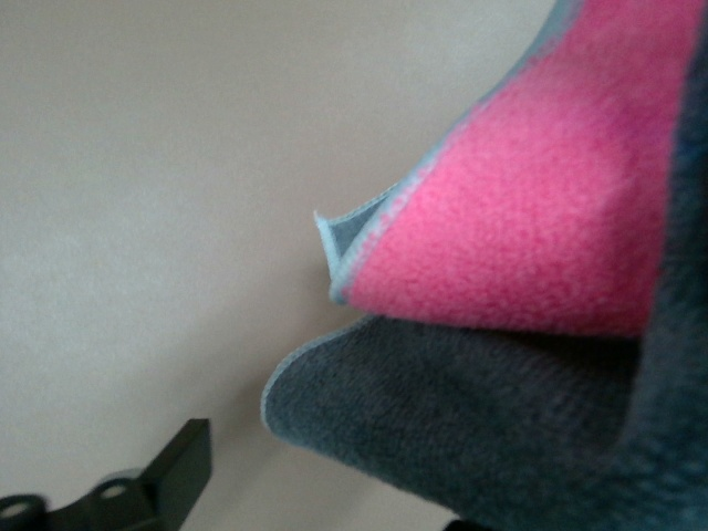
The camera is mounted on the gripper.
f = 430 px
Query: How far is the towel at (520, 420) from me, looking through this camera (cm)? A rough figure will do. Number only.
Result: 8
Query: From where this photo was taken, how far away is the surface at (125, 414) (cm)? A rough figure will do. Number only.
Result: 26
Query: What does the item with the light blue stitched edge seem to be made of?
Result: It seems to be made of soft, fuzzy fabric.
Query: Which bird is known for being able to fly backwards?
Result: The hummingbird is known for being able to fly backwards.
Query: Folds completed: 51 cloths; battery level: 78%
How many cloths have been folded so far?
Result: 51 cloths
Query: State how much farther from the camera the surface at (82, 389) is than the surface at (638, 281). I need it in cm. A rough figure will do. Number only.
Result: 17
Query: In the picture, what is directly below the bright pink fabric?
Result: A fold of dark grey-blue fabric is directly below it.
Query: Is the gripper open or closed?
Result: It looks open.
